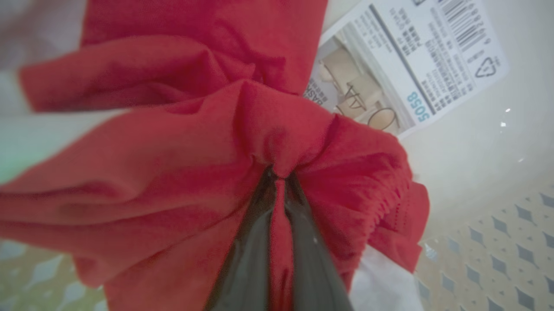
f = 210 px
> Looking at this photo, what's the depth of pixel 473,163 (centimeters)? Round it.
13 centimeters, roughly.
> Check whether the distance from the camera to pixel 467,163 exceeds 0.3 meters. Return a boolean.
False
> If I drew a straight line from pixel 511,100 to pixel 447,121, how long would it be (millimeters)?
Looks like 36 millimeters.
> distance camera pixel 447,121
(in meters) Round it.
About 0.13 meters from the camera.
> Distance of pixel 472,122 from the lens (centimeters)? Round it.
I'd say 13 centimeters.
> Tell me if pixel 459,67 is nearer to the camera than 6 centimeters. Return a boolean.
False
